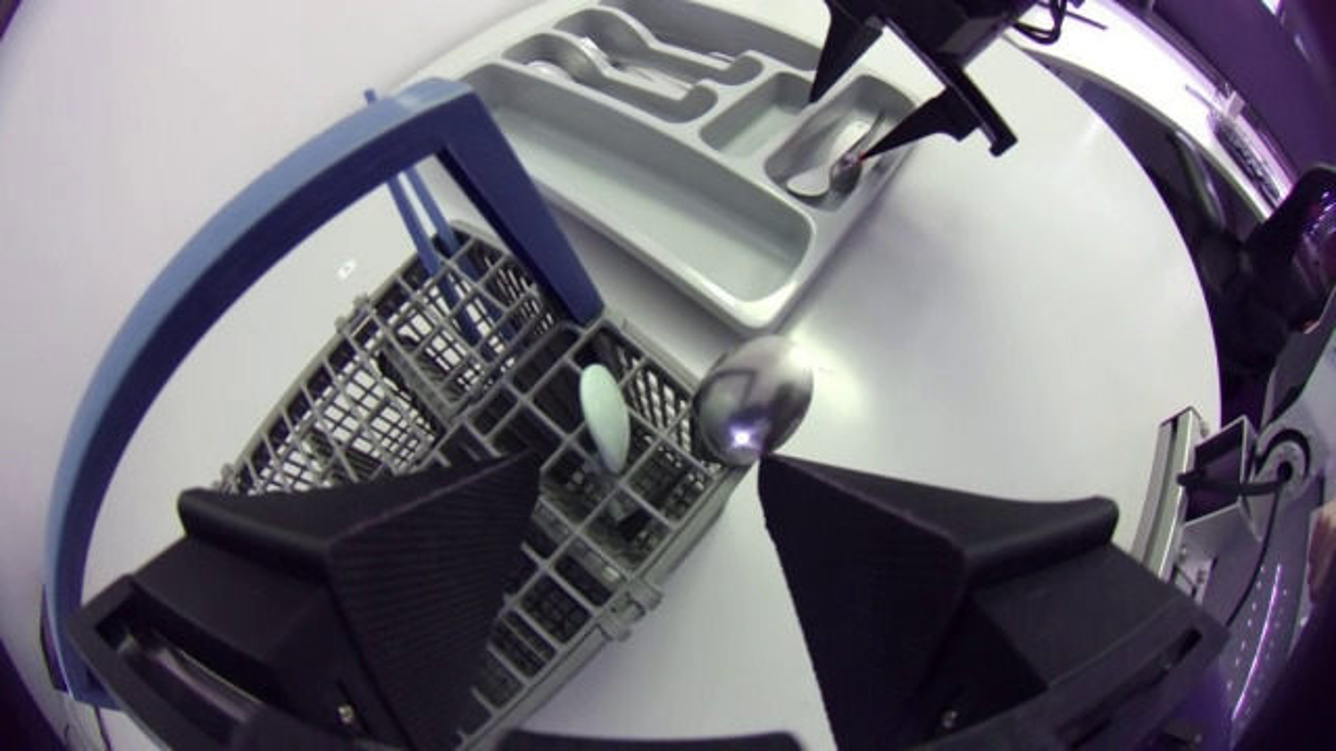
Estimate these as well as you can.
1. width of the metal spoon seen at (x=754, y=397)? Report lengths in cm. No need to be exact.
3 centimetres
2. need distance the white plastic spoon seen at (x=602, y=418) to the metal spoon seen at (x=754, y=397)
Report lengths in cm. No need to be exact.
4 centimetres
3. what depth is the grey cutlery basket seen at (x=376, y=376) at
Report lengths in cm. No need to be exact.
14 centimetres
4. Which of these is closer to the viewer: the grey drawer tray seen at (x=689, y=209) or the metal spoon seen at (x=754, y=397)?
The metal spoon
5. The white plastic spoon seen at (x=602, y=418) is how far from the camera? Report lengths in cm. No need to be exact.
10 centimetres
